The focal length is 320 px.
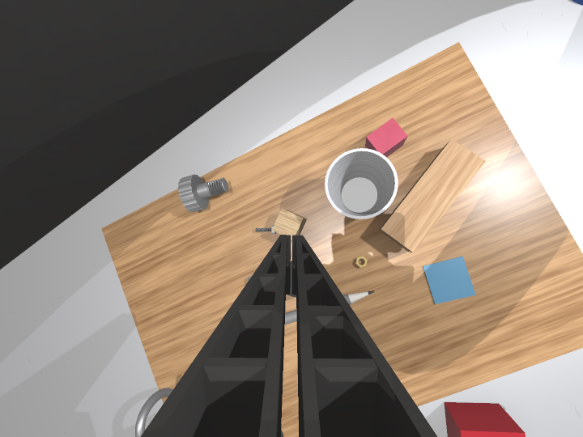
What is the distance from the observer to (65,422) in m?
0.468

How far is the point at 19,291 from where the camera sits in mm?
499

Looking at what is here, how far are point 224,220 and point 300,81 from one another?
0.218 meters

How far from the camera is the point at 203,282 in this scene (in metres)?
0.442

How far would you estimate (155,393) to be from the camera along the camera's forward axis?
1.233 feet

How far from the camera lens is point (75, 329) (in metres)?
0.476

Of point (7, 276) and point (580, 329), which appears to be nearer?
point (580, 329)

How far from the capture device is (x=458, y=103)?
0.394m

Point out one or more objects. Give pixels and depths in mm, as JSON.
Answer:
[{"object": "nut", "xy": [364, 259], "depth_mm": 396}, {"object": "block", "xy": [288, 223], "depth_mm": 394}, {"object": "cup", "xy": [361, 184], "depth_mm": 406}, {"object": "bolt", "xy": [265, 230], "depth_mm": 421}, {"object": "tile", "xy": [448, 280], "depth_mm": 380}]

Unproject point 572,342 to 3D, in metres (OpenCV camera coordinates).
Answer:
(0.313, 0.138, 0.354)

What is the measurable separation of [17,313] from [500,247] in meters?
0.696

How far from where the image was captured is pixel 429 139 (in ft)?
1.304

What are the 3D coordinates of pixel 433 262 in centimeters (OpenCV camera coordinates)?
(17.3, 5.4, 38.7)

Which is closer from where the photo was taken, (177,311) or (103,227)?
(177,311)

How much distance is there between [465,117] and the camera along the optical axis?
1.282 feet

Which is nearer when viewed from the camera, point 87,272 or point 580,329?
point 580,329

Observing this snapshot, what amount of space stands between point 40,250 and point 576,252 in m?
0.726

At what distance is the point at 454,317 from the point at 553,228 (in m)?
0.151
